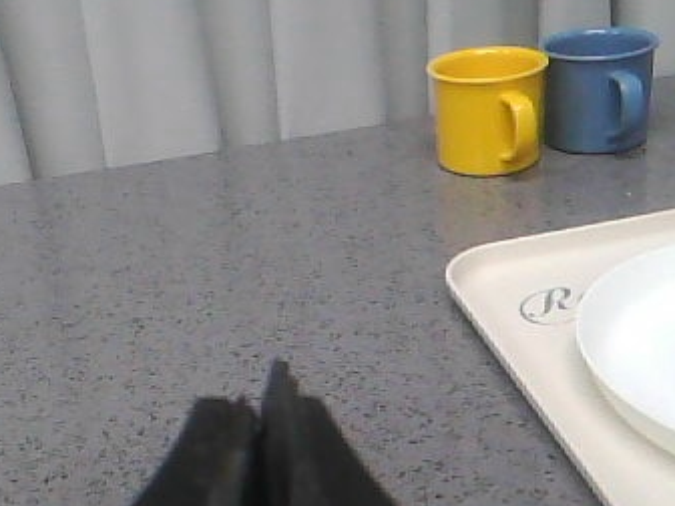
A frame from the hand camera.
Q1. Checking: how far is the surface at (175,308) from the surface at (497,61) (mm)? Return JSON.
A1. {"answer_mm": 291}

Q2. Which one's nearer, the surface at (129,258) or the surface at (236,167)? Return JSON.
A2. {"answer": "surface at (129,258)"}

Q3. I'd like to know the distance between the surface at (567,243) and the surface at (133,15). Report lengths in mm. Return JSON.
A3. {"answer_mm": 354}

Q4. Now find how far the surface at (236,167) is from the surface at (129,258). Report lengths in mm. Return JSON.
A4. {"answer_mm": 150}

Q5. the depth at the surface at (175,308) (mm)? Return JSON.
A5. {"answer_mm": 529}

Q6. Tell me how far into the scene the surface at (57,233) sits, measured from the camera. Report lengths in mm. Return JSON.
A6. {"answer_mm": 636}

